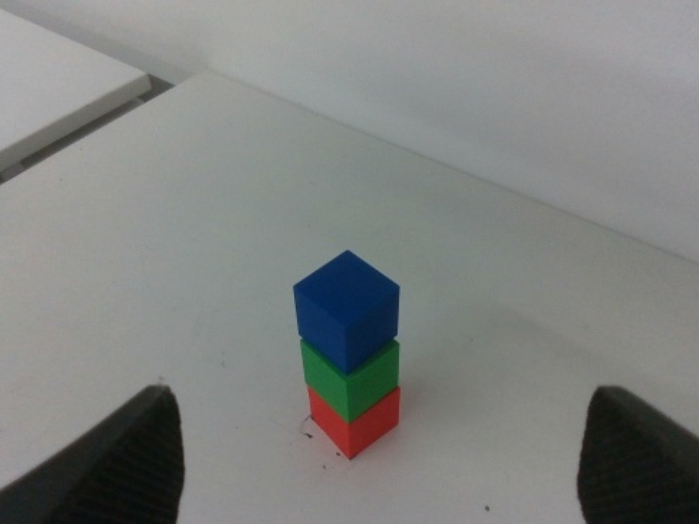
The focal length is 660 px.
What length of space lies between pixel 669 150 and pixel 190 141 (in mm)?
526

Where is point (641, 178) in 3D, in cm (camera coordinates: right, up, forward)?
(27.8, 8.0, 63.5)

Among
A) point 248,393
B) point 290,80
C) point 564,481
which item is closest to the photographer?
point 564,481

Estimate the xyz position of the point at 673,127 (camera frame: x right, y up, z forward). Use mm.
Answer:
(287, 119, 593)

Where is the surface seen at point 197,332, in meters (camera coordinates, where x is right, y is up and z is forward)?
(-0.138, -0.064, 0.593)

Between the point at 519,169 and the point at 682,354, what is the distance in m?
0.244

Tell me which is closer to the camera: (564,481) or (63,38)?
(564,481)

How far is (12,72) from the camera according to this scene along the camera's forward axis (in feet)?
3.006

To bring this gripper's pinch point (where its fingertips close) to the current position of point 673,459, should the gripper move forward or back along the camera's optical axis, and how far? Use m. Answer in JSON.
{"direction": "back", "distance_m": 0.029}

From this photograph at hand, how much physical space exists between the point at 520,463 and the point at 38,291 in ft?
1.510

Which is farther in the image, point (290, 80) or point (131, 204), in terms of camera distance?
point (290, 80)

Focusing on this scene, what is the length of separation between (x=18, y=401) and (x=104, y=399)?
0.229ft

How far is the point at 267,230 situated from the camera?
0.694 m

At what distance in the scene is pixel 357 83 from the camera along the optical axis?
770 mm

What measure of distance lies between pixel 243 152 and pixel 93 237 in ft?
0.680

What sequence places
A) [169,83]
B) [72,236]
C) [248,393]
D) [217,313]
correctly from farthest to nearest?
[169,83], [72,236], [217,313], [248,393]

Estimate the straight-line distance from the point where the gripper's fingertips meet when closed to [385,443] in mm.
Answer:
413

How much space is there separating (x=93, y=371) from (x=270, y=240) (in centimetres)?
21.7

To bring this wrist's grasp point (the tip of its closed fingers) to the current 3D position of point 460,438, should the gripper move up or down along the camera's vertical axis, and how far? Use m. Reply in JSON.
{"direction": "down", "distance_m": 0.107}

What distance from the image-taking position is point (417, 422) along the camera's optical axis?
531mm

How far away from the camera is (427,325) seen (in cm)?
60.7

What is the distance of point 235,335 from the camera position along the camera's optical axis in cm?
59.1

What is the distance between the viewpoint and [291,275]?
647 mm

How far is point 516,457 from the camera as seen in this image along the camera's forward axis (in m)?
0.511

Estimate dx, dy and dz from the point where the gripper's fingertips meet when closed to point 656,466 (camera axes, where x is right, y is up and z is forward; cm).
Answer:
(3.8, 0.4, -2.6)

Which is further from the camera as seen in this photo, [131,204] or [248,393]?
[131,204]

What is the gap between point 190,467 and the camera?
496 millimetres
